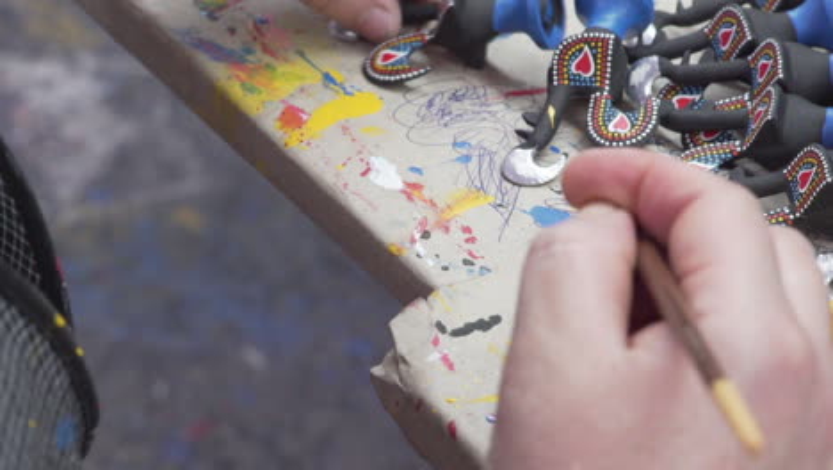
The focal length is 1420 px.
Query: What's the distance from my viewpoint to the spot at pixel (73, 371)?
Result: 0.495 m
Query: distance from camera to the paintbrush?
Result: 0.379 m
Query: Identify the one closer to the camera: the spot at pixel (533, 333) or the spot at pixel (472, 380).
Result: The spot at pixel (533, 333)
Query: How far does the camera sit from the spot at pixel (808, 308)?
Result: 0.410 m
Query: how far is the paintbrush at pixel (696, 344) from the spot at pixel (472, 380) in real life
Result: 0.184 m
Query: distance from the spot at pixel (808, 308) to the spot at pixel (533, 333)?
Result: 0.080 m
